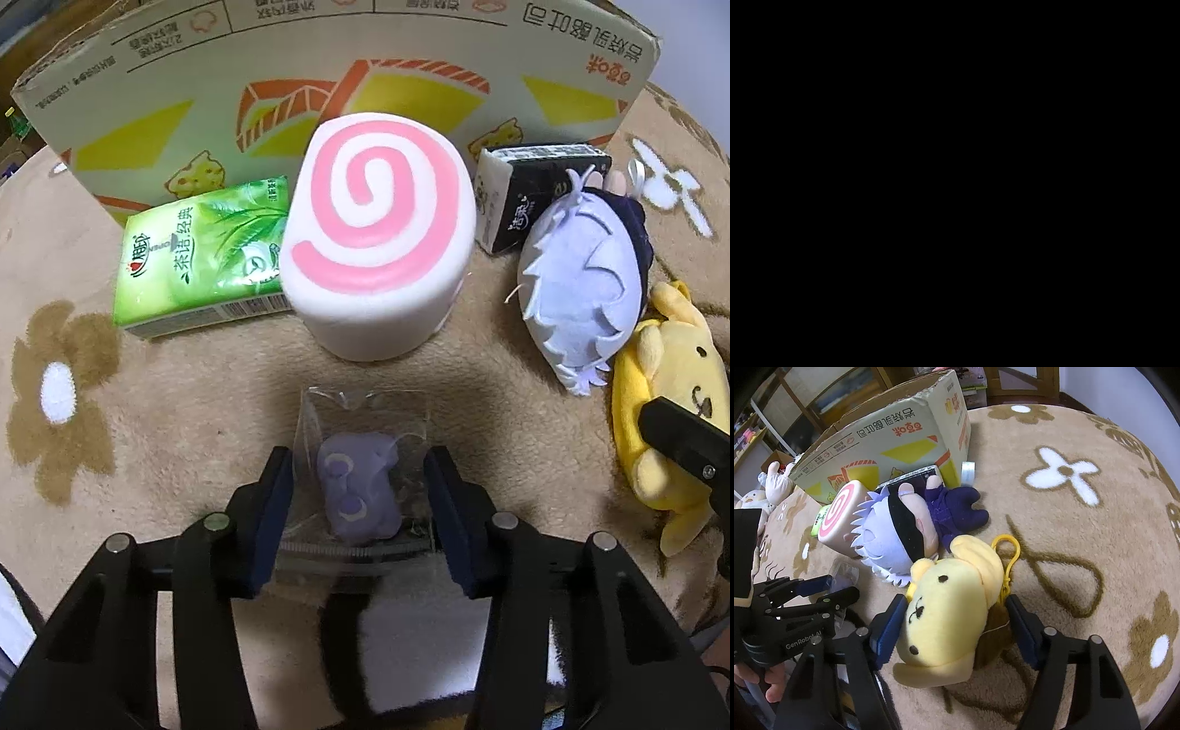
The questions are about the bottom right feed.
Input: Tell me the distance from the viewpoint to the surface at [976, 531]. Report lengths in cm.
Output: 15.0 cm
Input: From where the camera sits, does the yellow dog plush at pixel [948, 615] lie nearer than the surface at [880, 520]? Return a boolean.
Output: true
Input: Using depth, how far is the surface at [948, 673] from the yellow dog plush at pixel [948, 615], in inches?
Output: 1.3 in
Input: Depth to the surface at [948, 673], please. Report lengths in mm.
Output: 77 mm
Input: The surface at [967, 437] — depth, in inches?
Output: 7.5 in
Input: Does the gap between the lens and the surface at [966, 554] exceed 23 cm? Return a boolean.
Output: false
